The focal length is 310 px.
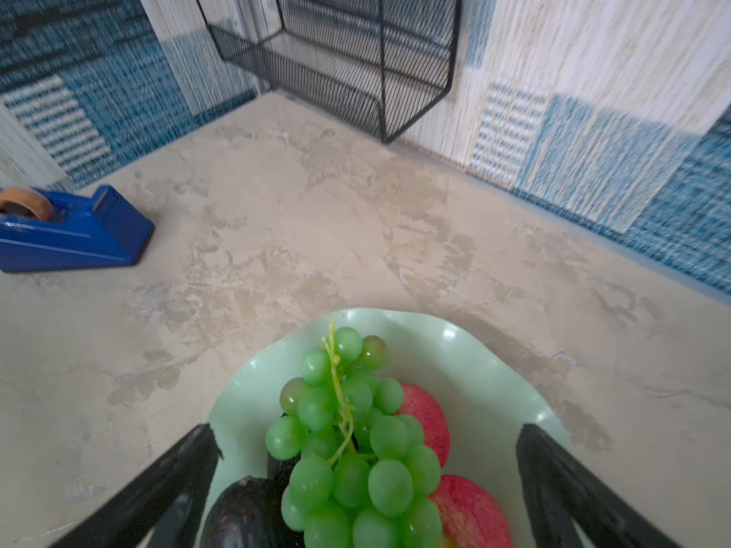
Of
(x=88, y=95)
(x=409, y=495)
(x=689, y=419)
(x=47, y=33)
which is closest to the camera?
(x=409, y=495)

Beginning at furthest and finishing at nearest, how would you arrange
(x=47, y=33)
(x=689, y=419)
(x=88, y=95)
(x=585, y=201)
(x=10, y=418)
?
1. (x=88, y=95)
2. (x=47, y=33)
3. (x=585, y=201)
4. (x=10, y=418)
5. (x=689, y=419)

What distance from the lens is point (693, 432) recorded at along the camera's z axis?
0.754 ft

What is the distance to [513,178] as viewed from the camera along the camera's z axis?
1.321 ft

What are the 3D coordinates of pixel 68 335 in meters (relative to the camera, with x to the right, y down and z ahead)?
(-0.287, 0.056, 0.300)

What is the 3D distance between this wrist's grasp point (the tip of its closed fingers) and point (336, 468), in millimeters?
59

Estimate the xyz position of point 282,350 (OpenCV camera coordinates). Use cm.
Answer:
(-5.8, 5.0, 21.8)

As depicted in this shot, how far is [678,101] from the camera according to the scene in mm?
265

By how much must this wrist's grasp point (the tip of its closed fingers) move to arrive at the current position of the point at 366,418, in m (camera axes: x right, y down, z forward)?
(0.001, 0.021, 0.065)

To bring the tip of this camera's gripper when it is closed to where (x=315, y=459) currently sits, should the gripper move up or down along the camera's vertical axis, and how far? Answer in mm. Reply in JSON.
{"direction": "down", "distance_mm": 29}

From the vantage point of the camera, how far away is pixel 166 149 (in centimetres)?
47.8

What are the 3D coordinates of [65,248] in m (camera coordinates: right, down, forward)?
(-0.313, -0.025, 0.322)

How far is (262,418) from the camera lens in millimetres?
210

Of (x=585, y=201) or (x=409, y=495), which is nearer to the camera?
(x=409, y=495)

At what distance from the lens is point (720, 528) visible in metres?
0.20

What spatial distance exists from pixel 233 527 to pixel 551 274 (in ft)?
1.06

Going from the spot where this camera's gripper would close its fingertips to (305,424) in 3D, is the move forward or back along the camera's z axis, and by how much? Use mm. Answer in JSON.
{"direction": "forward", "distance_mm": 60}

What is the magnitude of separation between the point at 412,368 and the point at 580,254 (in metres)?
0.23

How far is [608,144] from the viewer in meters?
0.32

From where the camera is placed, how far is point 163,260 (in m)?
0.35

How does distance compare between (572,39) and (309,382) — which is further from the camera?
(572,39)

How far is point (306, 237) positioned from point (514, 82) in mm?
286

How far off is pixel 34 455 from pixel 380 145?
18.60 inches

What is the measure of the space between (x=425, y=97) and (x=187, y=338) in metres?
0.36

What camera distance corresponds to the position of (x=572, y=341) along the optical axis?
10.76 inches

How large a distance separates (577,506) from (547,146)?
0.38 meters

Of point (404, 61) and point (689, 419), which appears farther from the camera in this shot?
point (404, 61)
